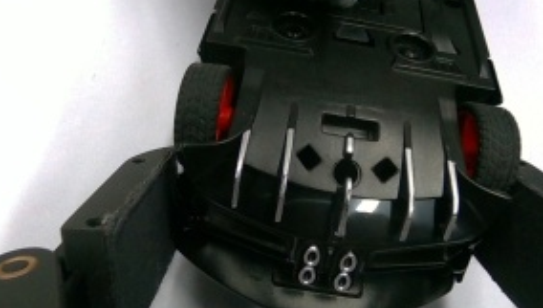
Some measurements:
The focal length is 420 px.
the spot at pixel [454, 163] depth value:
7.2 centimetres
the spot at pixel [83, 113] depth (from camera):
12.6 centimetres
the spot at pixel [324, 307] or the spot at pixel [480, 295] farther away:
The spot at pixel [480, 295]
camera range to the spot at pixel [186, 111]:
7.5 centimetres
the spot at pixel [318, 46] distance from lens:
8.3 centimetres
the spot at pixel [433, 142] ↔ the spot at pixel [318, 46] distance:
2.9 centimetres
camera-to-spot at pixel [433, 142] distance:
7.3 centimetres
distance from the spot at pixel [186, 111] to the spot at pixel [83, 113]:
6.5 centimetres
